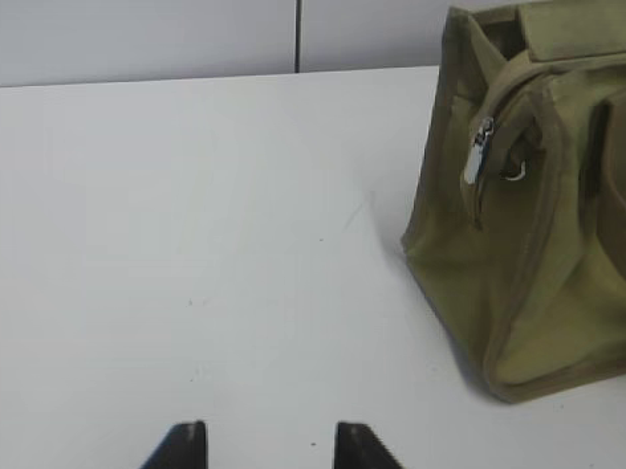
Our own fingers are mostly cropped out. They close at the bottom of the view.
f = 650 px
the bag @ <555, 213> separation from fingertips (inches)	10.5
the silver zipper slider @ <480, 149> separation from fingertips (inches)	11.6
